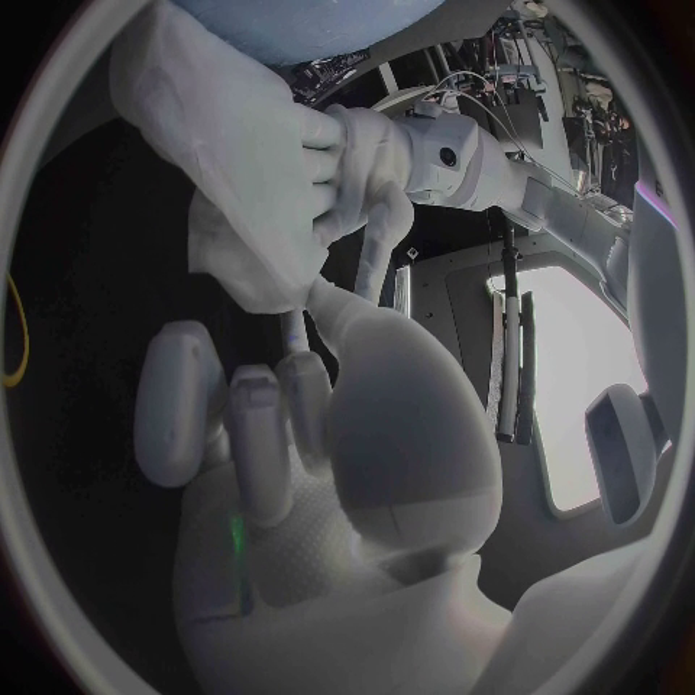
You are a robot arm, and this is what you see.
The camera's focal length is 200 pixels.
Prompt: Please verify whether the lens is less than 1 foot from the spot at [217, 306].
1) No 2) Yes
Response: 1) No

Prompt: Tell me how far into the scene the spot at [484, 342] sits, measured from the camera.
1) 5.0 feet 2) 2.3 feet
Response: 1) 5.0 feet

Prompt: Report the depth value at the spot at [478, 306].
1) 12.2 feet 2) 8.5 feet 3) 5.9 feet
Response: 3) 5.9 feet

